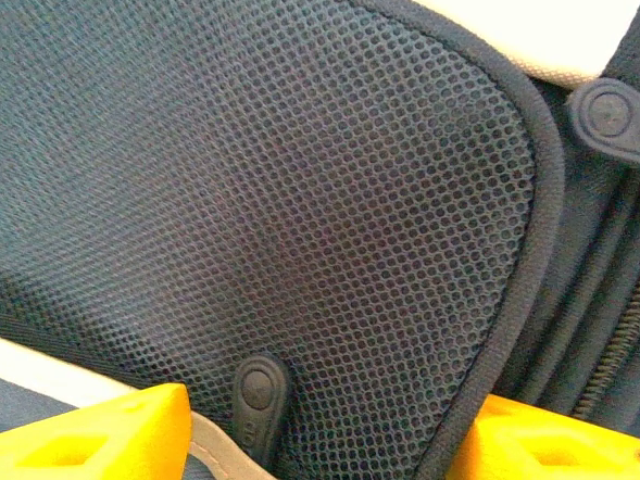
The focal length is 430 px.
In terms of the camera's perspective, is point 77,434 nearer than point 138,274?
Yes

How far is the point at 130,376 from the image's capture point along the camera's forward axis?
9.5 centimetres

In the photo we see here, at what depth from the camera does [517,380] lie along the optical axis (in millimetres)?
95

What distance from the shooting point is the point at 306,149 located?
0.09 m

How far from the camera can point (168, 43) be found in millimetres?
93

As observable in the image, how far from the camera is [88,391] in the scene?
92 millimetres

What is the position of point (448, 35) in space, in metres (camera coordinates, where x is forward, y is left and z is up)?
(0.081, -0.024, 0.039)

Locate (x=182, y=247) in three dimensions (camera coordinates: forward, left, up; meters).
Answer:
(0.095, 0.031, -0.002)

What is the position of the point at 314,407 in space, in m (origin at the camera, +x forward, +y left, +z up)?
(0.088, 0.001, -0.035)

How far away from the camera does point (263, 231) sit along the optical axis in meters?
0.09

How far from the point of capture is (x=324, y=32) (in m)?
0.09

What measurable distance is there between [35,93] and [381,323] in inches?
3.77

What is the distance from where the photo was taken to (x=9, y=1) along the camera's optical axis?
0.10 m

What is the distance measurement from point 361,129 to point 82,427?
2.89 inches

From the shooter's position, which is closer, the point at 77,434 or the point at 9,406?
the point at 77,434

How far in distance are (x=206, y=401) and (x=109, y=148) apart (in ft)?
0.20

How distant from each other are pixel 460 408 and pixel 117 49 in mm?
104

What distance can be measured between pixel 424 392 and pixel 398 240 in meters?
0.03

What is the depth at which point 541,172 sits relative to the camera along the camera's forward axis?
7.8 centimetres

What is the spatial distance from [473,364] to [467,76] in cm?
5.3
